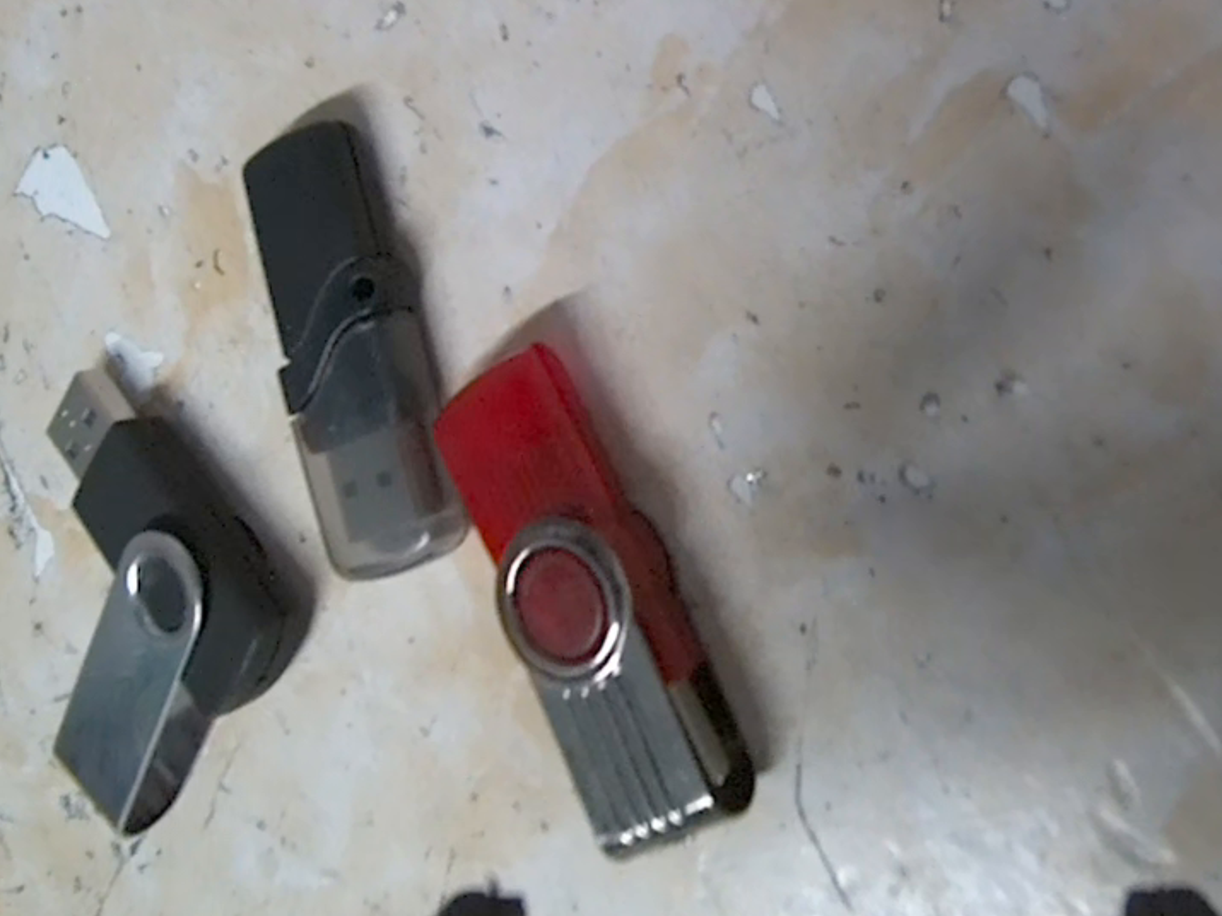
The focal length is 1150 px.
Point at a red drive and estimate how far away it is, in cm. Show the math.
Location: (592, 612)
Edges: (505, 630), (670, 563)
Span in the image = sqrt((670 - 505)^2 + (630 - 563)^2) = 178 px
Actual span ≈ 2.0 cm
Distance from the camera = focal length * actual span / span in the image = 1150 * 2.0 / 178 = 12.9 cm
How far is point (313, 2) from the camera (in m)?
0.155
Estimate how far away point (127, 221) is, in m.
0.171
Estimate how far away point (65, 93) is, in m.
0.175
